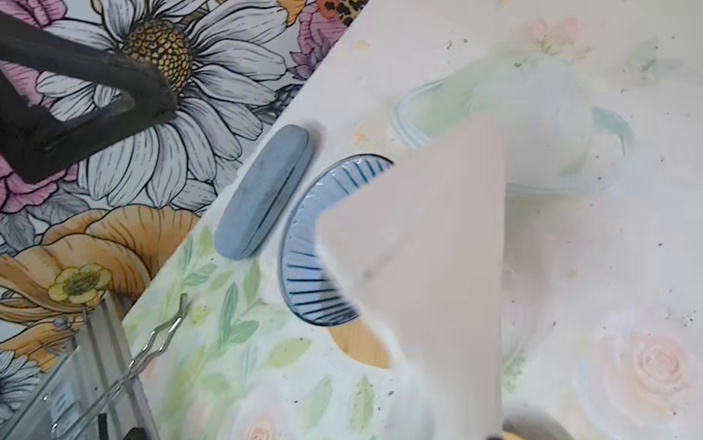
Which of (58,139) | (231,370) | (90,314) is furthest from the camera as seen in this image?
(90,314)

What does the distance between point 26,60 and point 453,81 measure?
0.406 metres

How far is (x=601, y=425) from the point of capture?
323 millimetres

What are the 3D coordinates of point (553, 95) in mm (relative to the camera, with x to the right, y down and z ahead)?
(189, -108, 434)

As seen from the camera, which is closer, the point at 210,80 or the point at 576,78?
the point at 576,78

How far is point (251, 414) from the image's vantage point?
54.0cm

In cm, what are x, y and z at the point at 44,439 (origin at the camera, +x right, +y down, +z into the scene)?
(-35.3, 24.4, 74.6)

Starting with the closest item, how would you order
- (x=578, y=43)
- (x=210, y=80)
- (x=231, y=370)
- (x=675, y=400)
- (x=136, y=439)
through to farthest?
1. (x=675, y=400)
2. (x=578, y=43)
3. (x=231, y=370)
4. (x=136, y=439)
5. (x=210, y=80)

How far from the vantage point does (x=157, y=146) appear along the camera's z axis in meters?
0.719

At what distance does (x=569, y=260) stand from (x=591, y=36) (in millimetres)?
209

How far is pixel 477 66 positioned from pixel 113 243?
0.525 metres

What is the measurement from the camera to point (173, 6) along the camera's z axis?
25.19 inches

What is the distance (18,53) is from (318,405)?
37.7 centimetres

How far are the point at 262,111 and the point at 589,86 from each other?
1.570 feet

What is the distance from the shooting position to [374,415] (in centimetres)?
44.8

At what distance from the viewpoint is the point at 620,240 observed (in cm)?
35.2

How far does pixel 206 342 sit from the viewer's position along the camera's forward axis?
624 millimetres

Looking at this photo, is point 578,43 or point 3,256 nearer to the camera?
point 578,43

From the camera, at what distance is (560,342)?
0.360 m

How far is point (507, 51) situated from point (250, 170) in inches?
12.60

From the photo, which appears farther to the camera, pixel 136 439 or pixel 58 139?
pixel 136 439

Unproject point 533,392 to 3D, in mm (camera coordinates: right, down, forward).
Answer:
(137, 121, 363)

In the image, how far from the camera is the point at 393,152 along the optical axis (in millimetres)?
542
